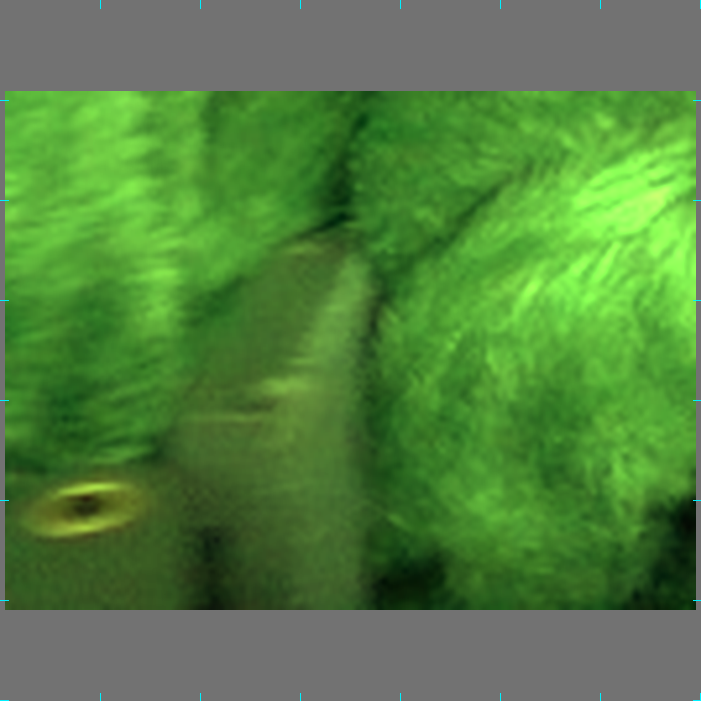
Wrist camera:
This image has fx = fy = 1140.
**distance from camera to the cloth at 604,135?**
8.6cm

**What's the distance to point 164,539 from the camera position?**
6.8cm

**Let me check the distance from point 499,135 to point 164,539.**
4.1cm

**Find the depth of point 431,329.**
9.3cm

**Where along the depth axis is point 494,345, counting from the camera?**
9.0cm

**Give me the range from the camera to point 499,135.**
8.9cm

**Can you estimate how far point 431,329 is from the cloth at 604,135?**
2.1cm

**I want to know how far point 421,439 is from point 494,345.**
1.0cm

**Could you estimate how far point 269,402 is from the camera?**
7.7cm

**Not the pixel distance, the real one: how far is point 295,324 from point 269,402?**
1.0cm

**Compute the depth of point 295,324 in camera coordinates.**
8.6cm

